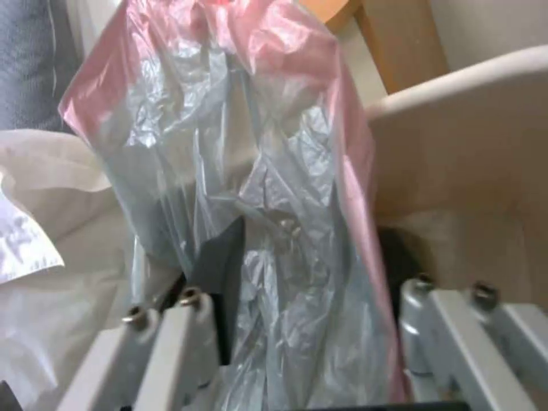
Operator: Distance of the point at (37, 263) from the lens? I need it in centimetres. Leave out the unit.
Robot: 33.8
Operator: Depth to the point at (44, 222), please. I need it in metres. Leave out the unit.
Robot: 0.331
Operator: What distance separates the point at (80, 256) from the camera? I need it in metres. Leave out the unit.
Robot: 0.391
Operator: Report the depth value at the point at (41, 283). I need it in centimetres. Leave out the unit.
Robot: 37.4
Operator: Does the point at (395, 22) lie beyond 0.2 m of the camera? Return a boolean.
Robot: True
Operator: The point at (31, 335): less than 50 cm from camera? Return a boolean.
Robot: True
